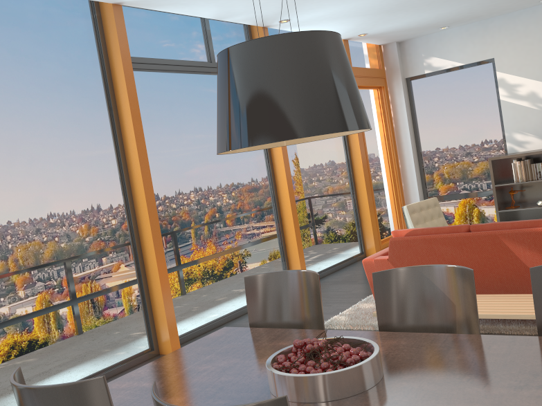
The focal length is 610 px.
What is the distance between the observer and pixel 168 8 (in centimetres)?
577

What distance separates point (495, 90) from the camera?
903 cm

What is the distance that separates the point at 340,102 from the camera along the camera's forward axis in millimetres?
2005

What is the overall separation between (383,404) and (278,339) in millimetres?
983

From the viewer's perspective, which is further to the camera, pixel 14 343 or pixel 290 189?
pixel 290 189

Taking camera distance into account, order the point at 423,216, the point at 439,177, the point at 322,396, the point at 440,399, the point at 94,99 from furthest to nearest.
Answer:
the point at 439,177 → the point at 423,216 → the point at 94,99 → the point at 322,396 → the point at 440,399

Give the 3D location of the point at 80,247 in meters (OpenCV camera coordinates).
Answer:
(-1.57, 0.37, 5.08)

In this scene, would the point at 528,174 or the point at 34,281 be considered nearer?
the point at 34,281

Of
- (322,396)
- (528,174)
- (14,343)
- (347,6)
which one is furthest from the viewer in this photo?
(528,174)

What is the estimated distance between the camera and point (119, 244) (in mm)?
5405

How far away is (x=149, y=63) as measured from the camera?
5857 mm

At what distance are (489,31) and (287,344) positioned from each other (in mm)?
7520

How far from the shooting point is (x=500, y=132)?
358 inches

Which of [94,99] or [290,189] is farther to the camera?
[290,189]

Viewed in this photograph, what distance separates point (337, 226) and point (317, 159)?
0.99 m

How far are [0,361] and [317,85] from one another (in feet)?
11.7

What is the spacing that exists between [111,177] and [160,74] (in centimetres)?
123

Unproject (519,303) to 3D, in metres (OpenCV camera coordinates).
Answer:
(1.67, 0.68, 4.11)

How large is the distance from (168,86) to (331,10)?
2.13 metres

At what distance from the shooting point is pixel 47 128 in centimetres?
493

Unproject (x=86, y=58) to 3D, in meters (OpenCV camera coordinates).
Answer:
(-1.59, -1.25, 5.31)

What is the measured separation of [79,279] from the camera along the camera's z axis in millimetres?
5046

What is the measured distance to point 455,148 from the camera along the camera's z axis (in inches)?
374
